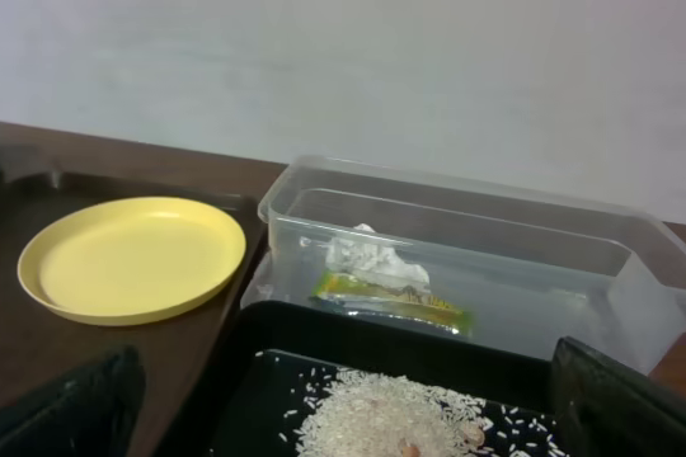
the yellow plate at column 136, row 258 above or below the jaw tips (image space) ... above
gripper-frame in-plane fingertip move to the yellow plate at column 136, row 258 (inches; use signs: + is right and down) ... (-7.4, 4.4)
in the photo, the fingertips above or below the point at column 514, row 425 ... above
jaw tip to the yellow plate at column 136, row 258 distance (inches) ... 13.4
